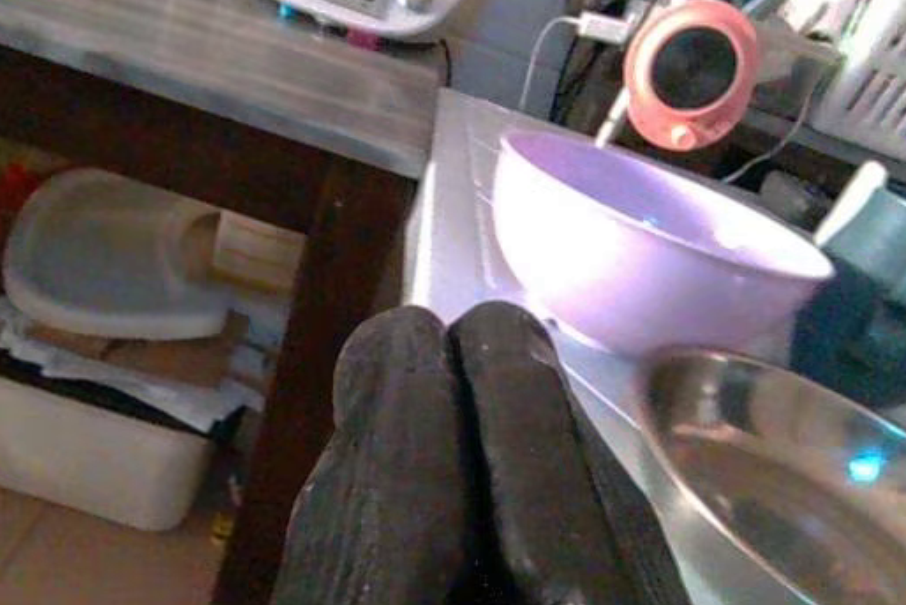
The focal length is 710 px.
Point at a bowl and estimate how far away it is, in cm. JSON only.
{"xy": [638, 244], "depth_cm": 24.8}
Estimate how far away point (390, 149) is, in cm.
49.1
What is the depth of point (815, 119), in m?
0.807
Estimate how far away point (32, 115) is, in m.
0.508
